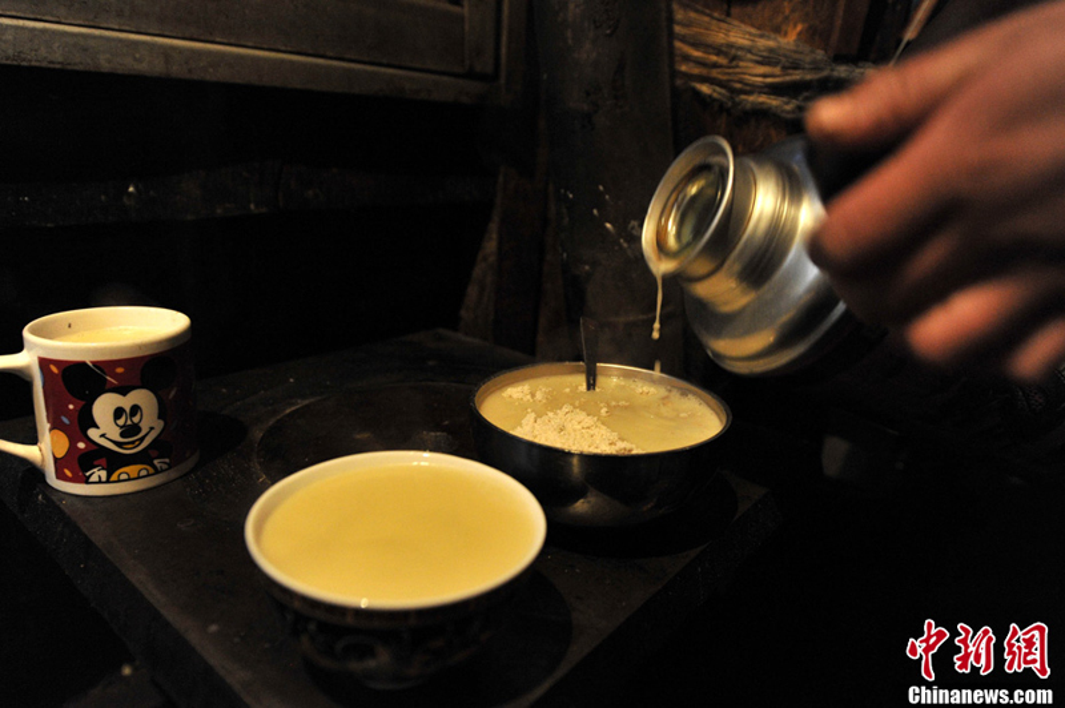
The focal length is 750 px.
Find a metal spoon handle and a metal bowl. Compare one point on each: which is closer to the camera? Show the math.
Metal spoon handle: at (590, 350), depth ≈ 49.5 cm
Metal bowl: at (598, 471), depth ≈ 36.7 cm
Comparison: 36.7 < 49.5
Closer: metal bowl
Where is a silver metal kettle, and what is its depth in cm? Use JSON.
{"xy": [746, 253], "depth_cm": 41.8}
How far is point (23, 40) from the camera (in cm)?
49.4
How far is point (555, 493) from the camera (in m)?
0.38
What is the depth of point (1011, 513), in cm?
66.7
